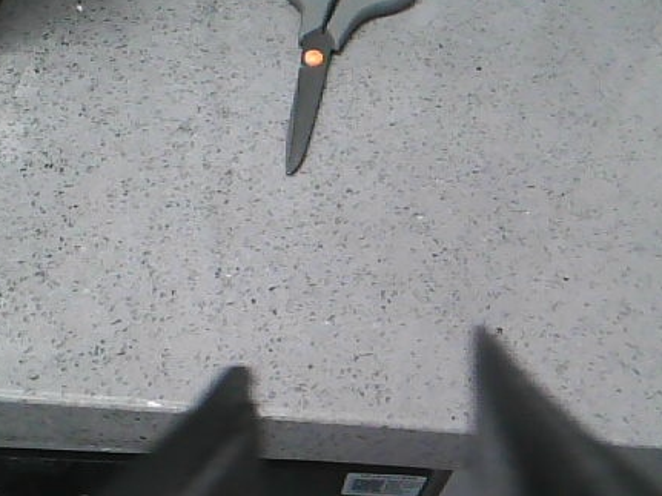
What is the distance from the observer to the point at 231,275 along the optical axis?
321 millimetres

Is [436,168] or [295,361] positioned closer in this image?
[295,361]

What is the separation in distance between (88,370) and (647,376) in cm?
22.3

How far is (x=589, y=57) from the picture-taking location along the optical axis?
1.434 feet

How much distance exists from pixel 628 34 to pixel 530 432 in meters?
0.427

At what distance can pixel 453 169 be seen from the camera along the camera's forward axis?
371 mm

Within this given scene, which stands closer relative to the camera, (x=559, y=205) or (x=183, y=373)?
(x=183, y=373)

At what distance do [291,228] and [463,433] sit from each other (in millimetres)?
115

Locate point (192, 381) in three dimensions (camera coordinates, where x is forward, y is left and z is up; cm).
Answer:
(29.2, 5.2, -5.0)

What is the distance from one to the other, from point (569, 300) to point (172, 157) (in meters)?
0.192

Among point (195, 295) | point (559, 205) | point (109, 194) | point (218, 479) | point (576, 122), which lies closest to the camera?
point (218, 479)

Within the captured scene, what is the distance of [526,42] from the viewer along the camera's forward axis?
0.440 metres

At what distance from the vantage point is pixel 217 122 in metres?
0.374

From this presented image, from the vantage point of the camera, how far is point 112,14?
41.4 centimetres

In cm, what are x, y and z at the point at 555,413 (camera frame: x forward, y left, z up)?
(9.4, -2.8, -2.0)

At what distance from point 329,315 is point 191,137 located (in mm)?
117

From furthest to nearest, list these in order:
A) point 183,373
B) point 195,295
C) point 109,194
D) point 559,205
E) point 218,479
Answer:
point 559,205
point 109,194
point 195,295
point 183,373
point 218,479

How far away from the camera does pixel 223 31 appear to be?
16.40 inches

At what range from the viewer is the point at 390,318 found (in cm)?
31.6

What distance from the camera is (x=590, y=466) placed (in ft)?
0.268

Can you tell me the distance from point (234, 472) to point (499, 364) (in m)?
0.039

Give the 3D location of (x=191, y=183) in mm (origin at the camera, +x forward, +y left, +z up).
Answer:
(349, 64, 30)

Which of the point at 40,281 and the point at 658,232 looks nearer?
the point at 40,281
